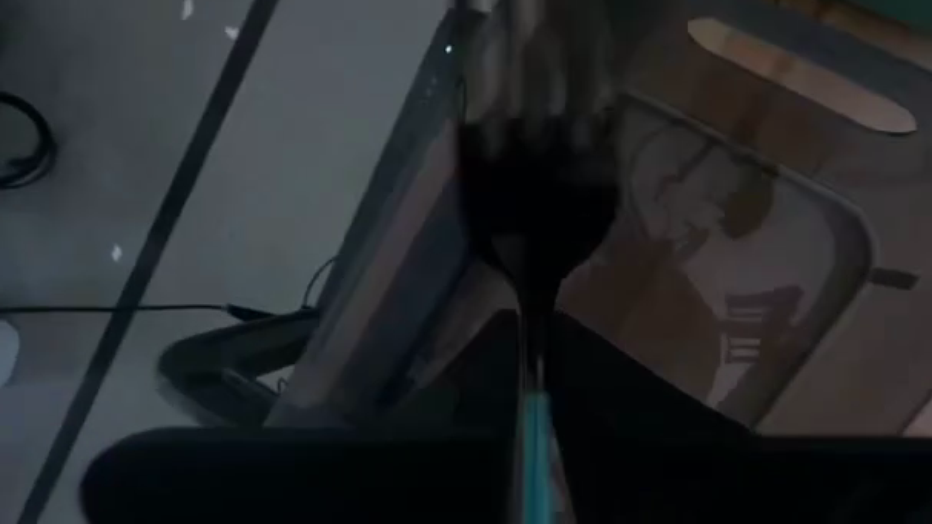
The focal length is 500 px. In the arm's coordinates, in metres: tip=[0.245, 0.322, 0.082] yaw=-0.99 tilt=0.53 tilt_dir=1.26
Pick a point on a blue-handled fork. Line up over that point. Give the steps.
Blue-handled fork: pixel (530, 231)
Where the gripper would land: (601, 312)
Offset right in the picture ≈ 0.003 m
Offset up in the picture ≈ 0.022 m
Picture right, in the arm's axes = (cos(yaw), sin(yaw)) = (cos(-0.99), sin(-0.99)) = (0.549, -0.836)
Picture up, in the arm's axes = (-sin(yaw), cos(yaw)) = (0.836, 0.549)
Move = offset right × picture right + offset up × picture up = 0.003 × (0.549, -0.836) + 0.022 × (0.836, 0.549) = (0.020, 0.010) m
Goal = tip + move = (0.245, 0.322) + (0.020, 0.010) = (0.265, 0.332) m
Length of the move = √(0.020² + 0.010²) = 0.022 m
Already lined up (within 0.02 m)? 0.022 ≥ 0.02, so no
